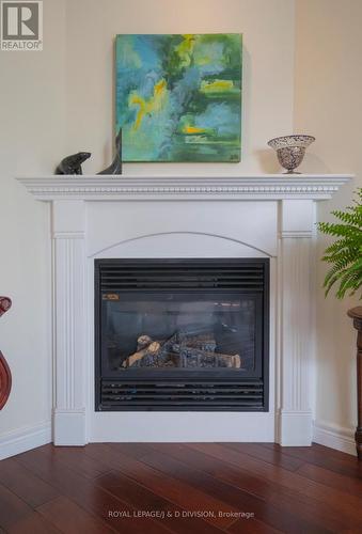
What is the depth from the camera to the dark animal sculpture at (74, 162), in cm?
173.9
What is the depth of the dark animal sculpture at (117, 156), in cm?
175.4
